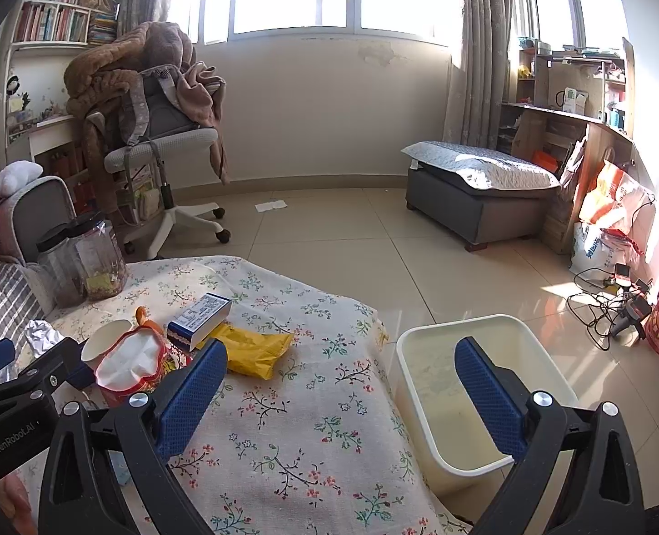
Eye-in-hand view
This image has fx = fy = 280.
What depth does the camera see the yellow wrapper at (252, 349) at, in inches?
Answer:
12.7 in
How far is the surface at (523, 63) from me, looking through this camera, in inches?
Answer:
48.8 in
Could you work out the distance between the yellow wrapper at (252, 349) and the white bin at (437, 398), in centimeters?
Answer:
35.9 cm
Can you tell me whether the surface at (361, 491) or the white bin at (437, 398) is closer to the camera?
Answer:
the surface at (361, 491)
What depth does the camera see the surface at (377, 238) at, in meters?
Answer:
1.185 m
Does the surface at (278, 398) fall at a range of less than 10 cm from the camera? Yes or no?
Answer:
no
